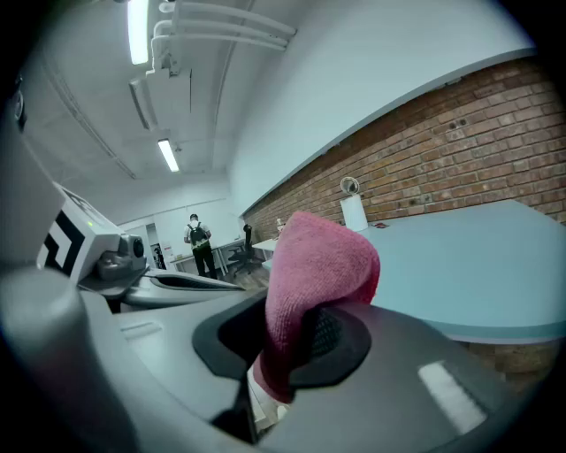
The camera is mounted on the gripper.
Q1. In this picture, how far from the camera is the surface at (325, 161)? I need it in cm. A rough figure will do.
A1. 112 cm

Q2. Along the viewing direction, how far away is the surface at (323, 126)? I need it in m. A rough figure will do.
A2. 0.89 m

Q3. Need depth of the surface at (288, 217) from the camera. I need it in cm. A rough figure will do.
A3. 189 cm

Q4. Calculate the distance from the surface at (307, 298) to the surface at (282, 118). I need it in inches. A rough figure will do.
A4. 65 in

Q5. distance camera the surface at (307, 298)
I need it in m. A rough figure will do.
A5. 0.07 m

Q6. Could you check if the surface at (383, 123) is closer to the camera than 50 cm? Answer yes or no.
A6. No

